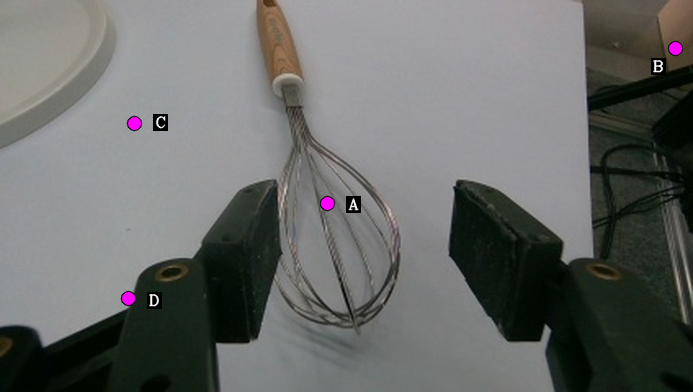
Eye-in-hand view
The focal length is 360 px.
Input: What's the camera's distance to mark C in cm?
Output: 21.9
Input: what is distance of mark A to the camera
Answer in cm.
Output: 19.1
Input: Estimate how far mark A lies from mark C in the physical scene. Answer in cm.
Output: 13.3
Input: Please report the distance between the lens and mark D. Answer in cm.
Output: 16.0
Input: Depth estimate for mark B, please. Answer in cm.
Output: 139.5
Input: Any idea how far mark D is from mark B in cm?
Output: 196.9
